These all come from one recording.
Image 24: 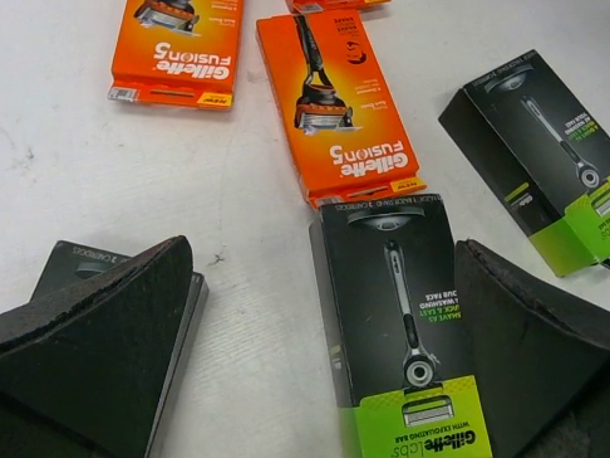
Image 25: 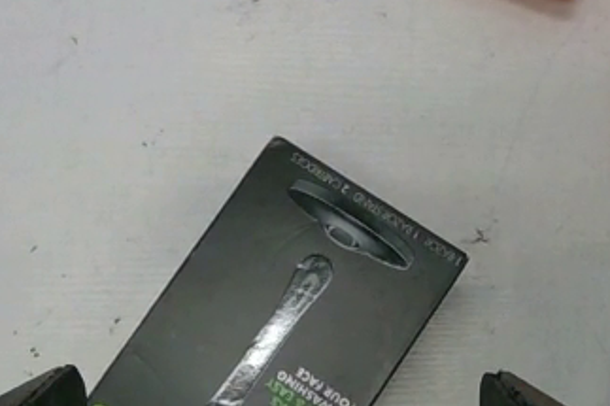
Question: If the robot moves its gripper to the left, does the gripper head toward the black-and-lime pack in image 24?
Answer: No.

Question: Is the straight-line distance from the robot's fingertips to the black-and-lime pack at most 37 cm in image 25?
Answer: Yes.

